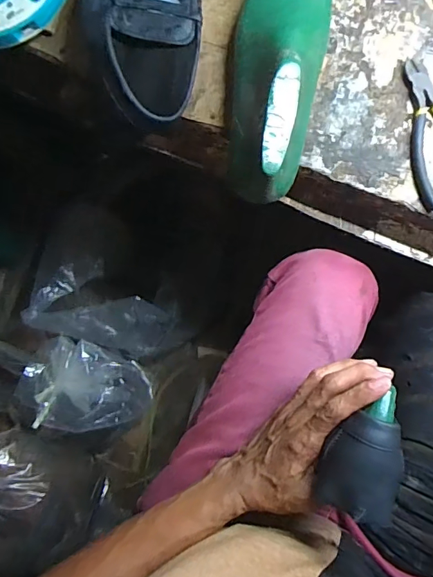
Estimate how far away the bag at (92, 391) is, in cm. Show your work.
Endpoints: (14, 393), (153, 393)
Physical span ≈ 22.3 cm
Apparent span = 153 − 14 = 139 px
Focal length ≈ 440 px
Depth = focal length × physical span ÷ apparent span = 440 × 22.3 ÷ 139 = 70.6 cm
